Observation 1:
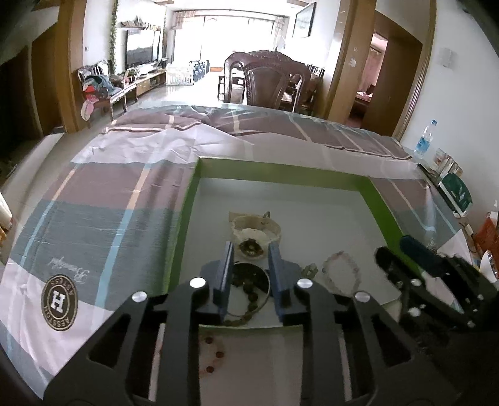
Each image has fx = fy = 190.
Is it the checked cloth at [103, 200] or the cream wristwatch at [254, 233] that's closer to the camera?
cream wristwatch
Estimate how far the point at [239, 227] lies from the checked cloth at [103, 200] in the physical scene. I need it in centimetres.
23.8
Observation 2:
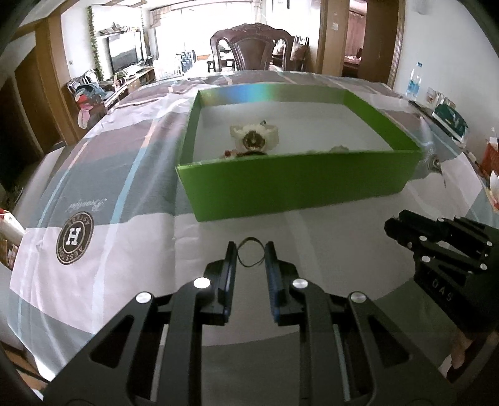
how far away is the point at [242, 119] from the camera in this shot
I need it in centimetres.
31.1
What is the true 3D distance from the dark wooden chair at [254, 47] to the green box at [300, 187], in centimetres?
102.1
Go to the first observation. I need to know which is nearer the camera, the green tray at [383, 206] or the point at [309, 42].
green tray at [383, 206]
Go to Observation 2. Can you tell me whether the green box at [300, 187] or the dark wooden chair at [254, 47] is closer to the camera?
green box
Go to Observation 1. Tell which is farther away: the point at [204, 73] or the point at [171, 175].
point at [204, 73]
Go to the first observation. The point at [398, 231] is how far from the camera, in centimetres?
20.1
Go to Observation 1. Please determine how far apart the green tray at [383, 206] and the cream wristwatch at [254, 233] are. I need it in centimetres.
19.9
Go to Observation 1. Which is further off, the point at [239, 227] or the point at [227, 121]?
point at [227, 121]
